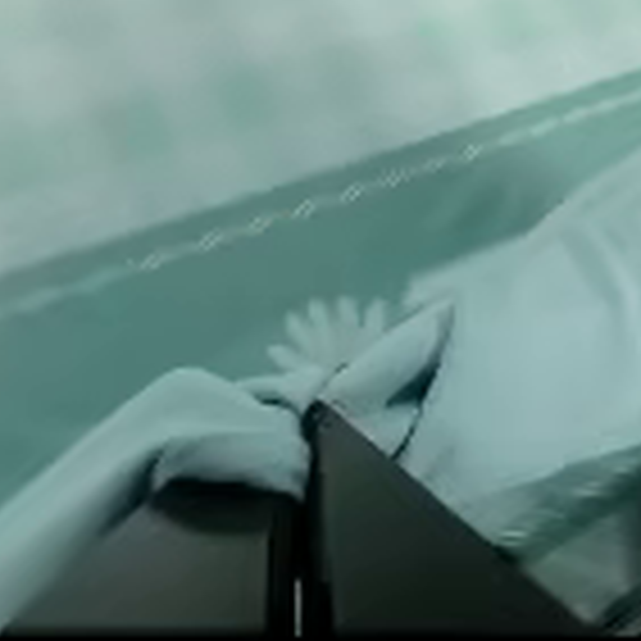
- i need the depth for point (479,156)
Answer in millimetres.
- About 710 millimetres from the camera.
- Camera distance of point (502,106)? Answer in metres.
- Around 0.734 metres.
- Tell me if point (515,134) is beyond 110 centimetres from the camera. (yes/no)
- No.
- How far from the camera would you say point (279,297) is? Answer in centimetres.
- Somewhere near 61.1 centimetres.
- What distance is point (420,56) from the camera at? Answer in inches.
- Depth: 28.0 inches.
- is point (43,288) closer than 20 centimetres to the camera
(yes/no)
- No.
